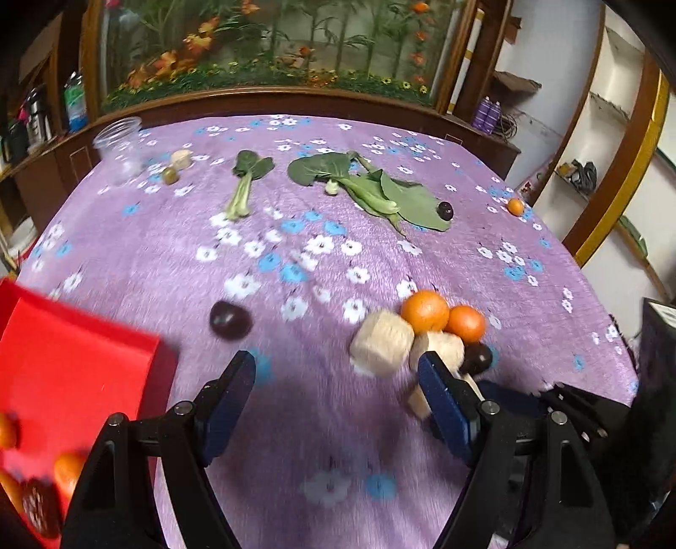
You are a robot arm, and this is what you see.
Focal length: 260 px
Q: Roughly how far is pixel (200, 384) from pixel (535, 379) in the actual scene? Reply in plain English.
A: The real-world distance between pixel (200, 384) and pixel (535, 379) is approximately 27.3 centimeters.
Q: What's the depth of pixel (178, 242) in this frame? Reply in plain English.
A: The depth at pixel (178, 242) is 20.8 centimeters.
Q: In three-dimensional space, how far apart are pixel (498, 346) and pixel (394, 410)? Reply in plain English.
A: In the real scene, pixel (498, 346) and pixel (394, 410) are separated by 11.8 centimeters, point to point.
